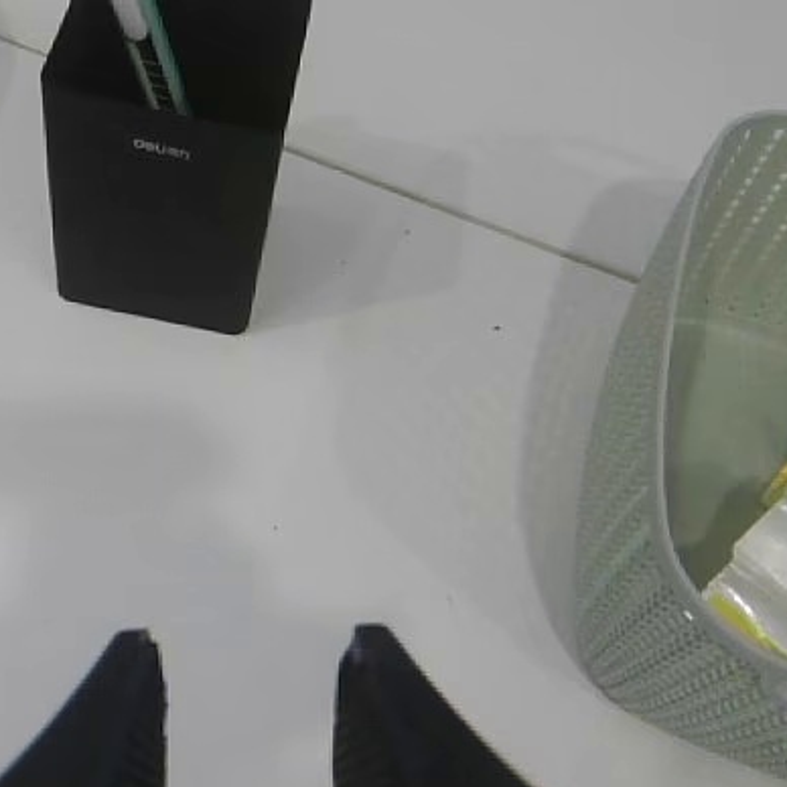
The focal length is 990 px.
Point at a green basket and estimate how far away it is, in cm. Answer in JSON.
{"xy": [656, 528], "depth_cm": 25.0}
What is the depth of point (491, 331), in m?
0.397
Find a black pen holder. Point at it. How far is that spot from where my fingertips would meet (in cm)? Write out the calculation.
Where the fingertips would meet: pixel (244, 656), depth: about 12.1 cm
Black pen holder: pixel (175, 173), depth: about 31.5 cm
Forward = object depth - fingertip depth = 31.5 - 12.1 = 19.4 cm
Right of the fingertips: about -2.4 cm
Down from the fingertips: about -11.2 cm
Straight-line distance = sqrt(forward^2 + right^2 + down^2) = sqrt(19.4^2 + (-2.4)^2 + (-11.2)^2) = 22.5 cm
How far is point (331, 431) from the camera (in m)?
0.365
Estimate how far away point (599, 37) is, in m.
0.498
